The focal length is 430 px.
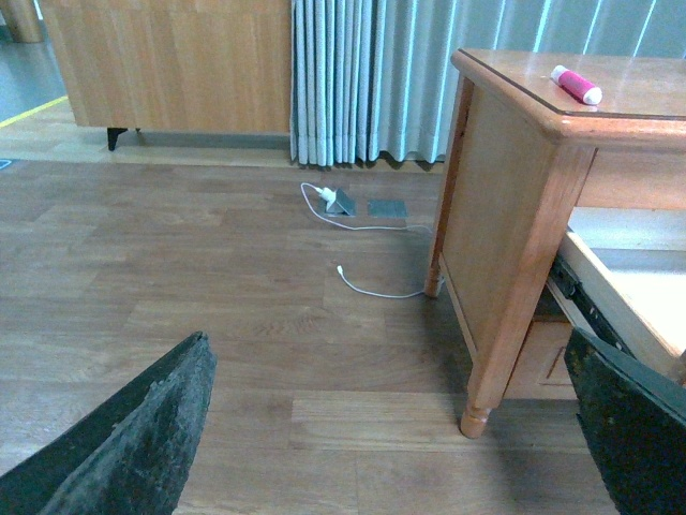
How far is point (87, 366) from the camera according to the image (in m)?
0.778

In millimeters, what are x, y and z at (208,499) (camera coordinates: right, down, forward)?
(-185, 324, 583)

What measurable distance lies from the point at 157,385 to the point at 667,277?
618 mm

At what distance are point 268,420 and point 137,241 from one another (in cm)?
66.1

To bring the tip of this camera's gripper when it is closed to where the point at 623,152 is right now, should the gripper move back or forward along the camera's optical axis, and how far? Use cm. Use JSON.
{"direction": "forward", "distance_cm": 29.2}

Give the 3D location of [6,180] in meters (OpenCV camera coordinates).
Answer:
(-1.082, -0.267, 1.364)

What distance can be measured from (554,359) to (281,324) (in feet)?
1.710

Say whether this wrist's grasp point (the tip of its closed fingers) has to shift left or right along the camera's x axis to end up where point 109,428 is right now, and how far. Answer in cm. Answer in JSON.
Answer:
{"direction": "left", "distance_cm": 4.6}

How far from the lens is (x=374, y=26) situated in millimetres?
1321

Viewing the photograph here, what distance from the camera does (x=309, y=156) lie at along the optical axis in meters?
1.502

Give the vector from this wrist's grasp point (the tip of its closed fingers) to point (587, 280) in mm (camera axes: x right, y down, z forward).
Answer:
(233, -5, 317)

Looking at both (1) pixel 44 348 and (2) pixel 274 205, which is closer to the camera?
(1) pixel 44 348

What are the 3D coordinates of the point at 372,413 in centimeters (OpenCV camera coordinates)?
(4.9, 24.9, 71.0)

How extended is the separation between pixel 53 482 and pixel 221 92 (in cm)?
163.1

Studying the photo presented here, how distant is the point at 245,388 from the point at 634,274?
60.9 centimetres

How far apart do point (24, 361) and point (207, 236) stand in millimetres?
494

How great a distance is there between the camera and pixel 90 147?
162.7cm

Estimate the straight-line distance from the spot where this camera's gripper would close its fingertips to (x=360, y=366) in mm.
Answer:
719

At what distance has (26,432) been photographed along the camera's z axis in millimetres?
662

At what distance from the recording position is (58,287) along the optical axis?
0.953 metres

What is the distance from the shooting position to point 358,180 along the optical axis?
1483mm

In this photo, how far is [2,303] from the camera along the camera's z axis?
35.62 inches

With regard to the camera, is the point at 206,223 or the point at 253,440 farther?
the point at 206,223

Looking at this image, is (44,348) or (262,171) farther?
(262,171)

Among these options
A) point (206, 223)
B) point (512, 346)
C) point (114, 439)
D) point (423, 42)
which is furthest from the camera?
point (423, 42)

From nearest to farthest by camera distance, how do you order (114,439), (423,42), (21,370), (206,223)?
(114,439)
(21,370)
(206,223)
(423,42)

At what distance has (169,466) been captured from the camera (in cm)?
8.2
